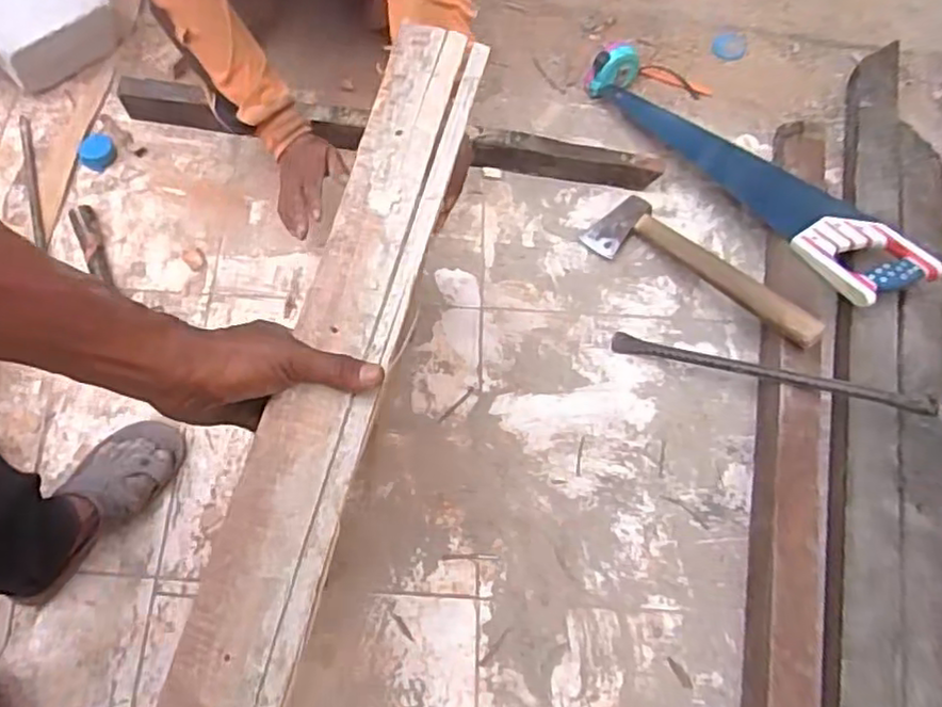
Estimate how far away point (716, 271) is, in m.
0.968
